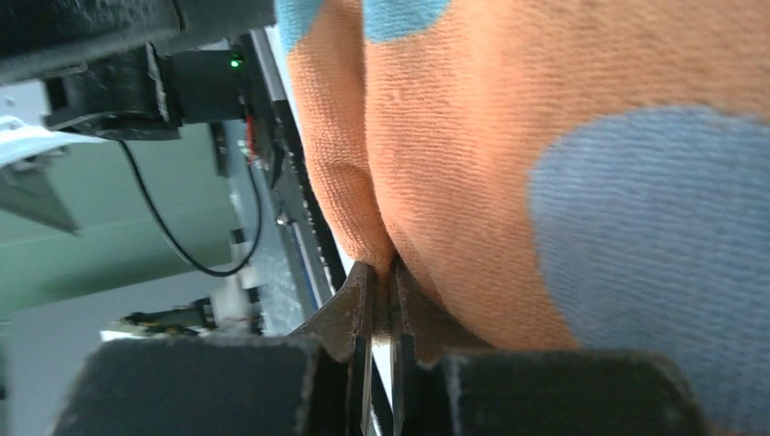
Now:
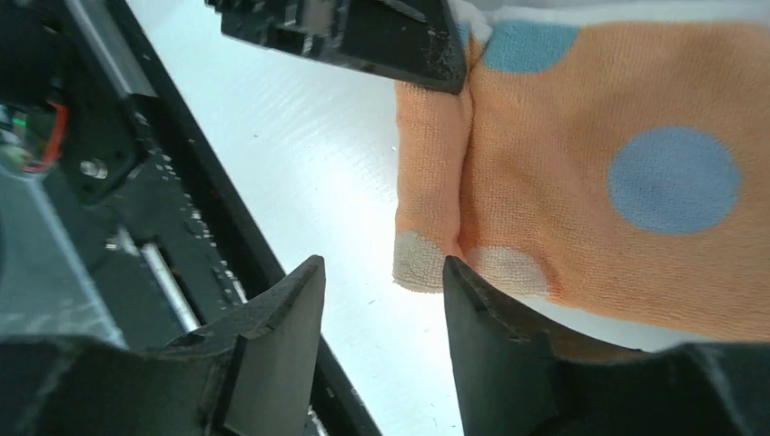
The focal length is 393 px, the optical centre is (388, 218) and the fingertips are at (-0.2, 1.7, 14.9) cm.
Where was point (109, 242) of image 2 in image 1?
[278, 219]
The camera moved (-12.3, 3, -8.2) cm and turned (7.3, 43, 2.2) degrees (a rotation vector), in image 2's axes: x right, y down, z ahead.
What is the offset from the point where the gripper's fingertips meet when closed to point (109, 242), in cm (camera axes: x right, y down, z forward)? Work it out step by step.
Same point in image 1: (278, 219)
Lens distortion: small
Corrected for the turn = (278, 219) rotated by (-7.3, -43, -2.2) degrees = (-263, 313)
Parallax in x = -263 - 109 = -372 px
Pixels from centre = -263 - 388 = -651 px
Depth = (focal length * move right - pixels from centre * move ahead) / parallax = (393 * (-12.3) - (-651) * (-8.2)) / (-372) = (-4833.9 - 5338.2) / (-372) = -10172.1 / (-372) = 27.3 cm
Right of the camera: about -19.6 cm
Down from the camera: about 1.8 cm
Offset = (right, down, depth) - fingertips = (-19.6, 1.8, 27.3) - (-0.2, 1.7, 14.9) = (-19.4, 0.1, 12.4) cm
Between the fingers? no
